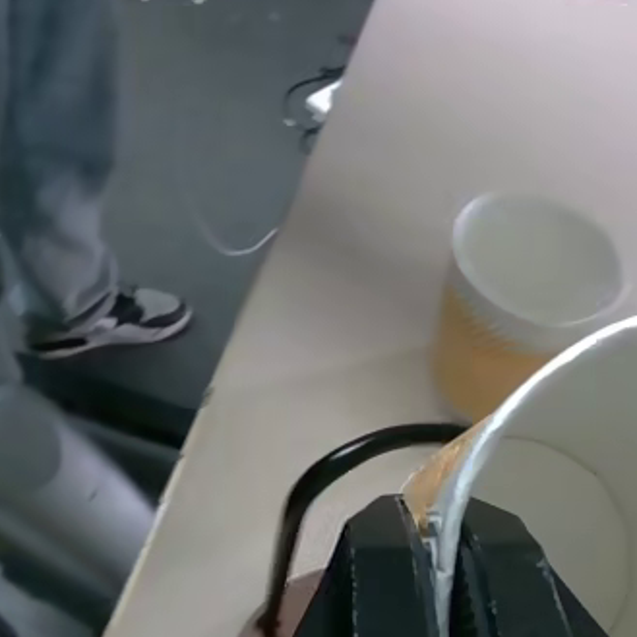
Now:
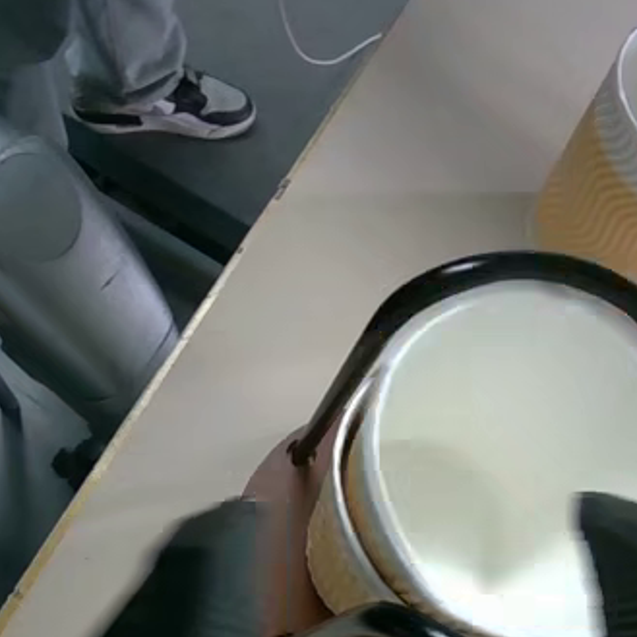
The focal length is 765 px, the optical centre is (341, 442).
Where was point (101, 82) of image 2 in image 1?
[45, 316]
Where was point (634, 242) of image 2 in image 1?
[512, 371]
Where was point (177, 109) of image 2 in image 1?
[118, 323]
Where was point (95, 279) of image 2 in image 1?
[81, 495]
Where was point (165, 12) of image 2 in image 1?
[93, 243]
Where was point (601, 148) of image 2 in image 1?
[462, 308]
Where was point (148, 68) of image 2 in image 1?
[85, 295]
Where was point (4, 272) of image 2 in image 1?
out of view
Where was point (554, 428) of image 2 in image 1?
hidden
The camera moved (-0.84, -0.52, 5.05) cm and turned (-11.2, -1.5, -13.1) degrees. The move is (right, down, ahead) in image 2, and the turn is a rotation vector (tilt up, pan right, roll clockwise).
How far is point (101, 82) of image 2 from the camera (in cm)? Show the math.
Same point in image 1: (45, 316)
Lens distortion: too large to triangulate
Depth by eye ≈ 103.0 cm
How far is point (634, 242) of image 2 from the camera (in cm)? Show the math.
Same point in image 1: (512, 371)
Lens distortion: small
Corrected for the turn = (512, 371) rotated by (11.2, 1.5, 13.1) degrees = (569, 261)
Shift in x = 569 − 634 = -65 px
Pixels from centre = 569 − 341 = 228 px
Depth = (focal length × move right − pixels from centre × move ahead) / shift = (765 × (-0.84) − 228 × 5.05) / (-65) = (-642.6 − 1151.4) / (-65) = -1794 / (-65) = 27.6 cm
